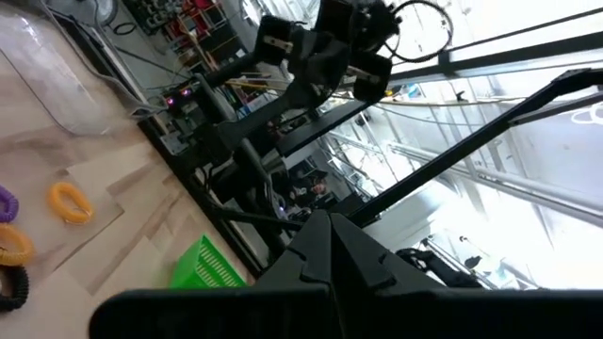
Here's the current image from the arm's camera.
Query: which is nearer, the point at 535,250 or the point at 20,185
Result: the point at 20,185
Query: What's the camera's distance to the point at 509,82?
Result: around 2.70 meters
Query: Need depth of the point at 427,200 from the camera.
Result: around 3.71 meters
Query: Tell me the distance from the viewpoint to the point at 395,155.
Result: around 4.29 meters
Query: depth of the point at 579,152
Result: around 2.38 meters
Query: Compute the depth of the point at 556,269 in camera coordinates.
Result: around 3.02 meters
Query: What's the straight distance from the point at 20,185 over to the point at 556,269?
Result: around 4.03 meters
